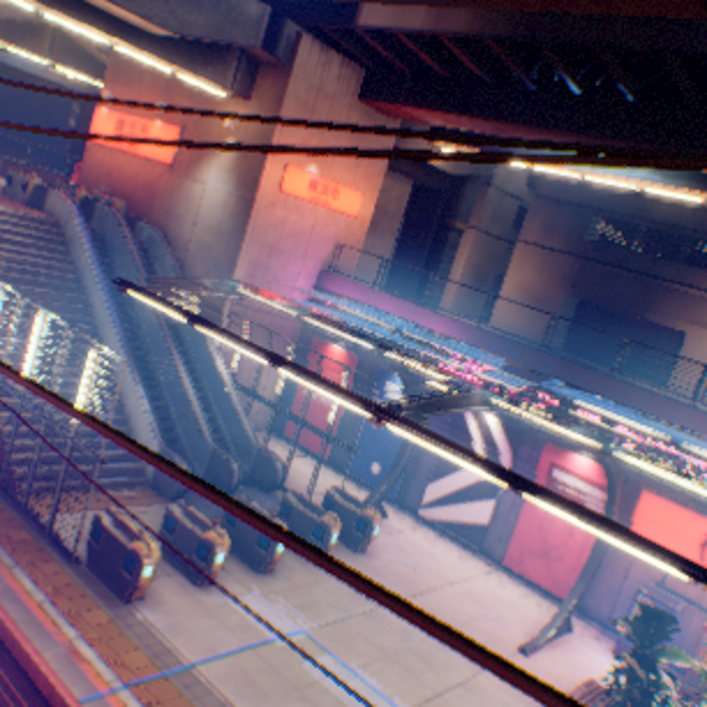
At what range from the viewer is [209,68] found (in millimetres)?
25606

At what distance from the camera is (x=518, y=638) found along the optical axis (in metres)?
19.8

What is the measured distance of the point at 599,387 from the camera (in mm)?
22562

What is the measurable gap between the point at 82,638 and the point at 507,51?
19.3m

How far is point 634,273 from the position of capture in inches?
1683

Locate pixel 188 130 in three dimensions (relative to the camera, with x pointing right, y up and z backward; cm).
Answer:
(-660, 893, -2955)

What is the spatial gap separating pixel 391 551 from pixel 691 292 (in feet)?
87.5

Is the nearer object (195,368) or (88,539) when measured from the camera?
(88,539)

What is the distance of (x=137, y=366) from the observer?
2354 cm

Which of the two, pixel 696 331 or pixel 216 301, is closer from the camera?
pixel 216 301

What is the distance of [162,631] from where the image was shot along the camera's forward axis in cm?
1529

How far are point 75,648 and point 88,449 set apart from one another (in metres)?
4.41

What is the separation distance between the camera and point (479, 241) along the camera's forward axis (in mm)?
50151

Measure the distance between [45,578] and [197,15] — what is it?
1708 cm

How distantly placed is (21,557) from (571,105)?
1986 centimetres

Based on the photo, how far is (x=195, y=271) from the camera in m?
28.6

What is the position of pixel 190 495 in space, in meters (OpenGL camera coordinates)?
(-4.90, -4.26, -22.31)

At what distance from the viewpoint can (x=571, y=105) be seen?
23.0 m

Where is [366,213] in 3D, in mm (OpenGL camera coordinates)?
(540, 5927, -31206)

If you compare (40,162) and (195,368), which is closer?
(195,368)

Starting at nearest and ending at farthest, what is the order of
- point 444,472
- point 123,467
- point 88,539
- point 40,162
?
point 88,539
point 123,467
point 444,472
point 40,162

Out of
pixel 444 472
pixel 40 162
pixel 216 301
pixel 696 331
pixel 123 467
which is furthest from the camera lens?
pixel 40 162

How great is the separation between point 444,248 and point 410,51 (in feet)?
44.2
